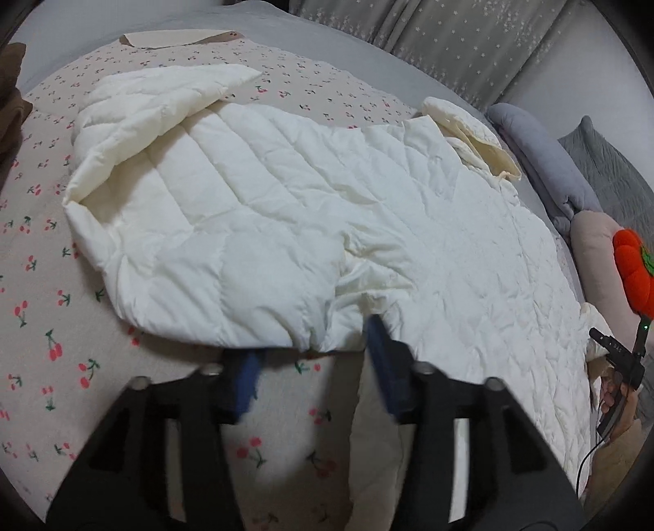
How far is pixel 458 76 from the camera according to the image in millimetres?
1313

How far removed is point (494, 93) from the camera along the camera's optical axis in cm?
129.3

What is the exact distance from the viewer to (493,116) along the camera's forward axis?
83.3 cm

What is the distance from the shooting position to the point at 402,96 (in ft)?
0.934

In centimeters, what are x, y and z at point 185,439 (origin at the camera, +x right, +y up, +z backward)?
(-3.5, -4.9, -4.7)

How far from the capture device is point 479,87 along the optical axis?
4.304 feet

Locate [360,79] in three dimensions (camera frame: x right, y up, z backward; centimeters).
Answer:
(5.6, 22.7, -25.3)

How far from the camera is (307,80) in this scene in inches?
7.50

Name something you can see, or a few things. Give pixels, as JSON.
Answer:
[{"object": "cherry-print cloth", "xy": [45, 327]}]

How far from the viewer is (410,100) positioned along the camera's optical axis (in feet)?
0.945

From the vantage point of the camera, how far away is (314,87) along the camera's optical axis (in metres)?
0.187
